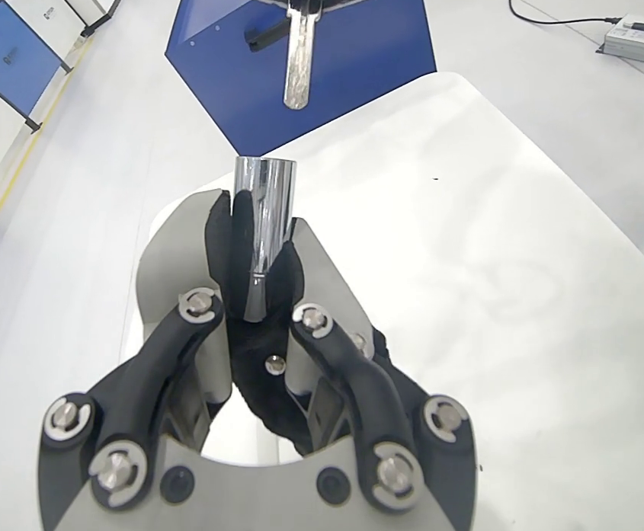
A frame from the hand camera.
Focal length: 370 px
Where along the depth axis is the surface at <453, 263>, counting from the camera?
About 423mm.
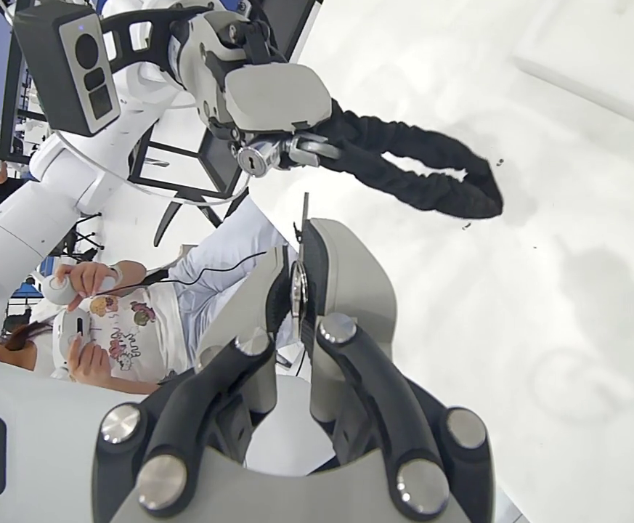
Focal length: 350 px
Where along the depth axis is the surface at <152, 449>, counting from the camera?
About 61mm.
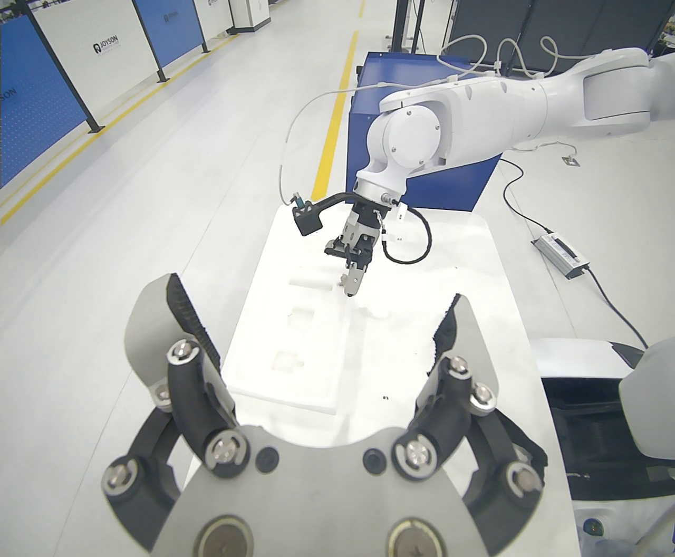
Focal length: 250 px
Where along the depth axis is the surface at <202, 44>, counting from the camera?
About 4067mm.
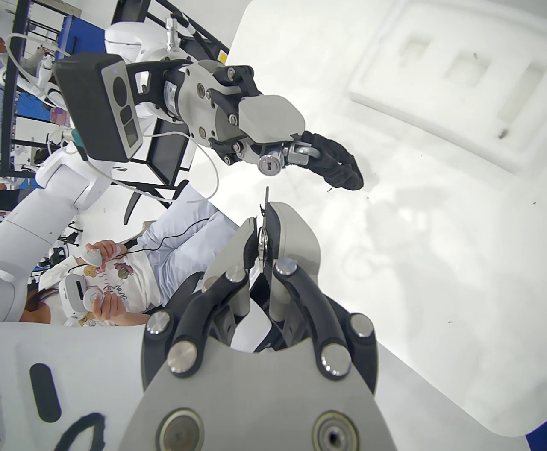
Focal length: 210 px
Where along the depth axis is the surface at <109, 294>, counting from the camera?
About 695mm.
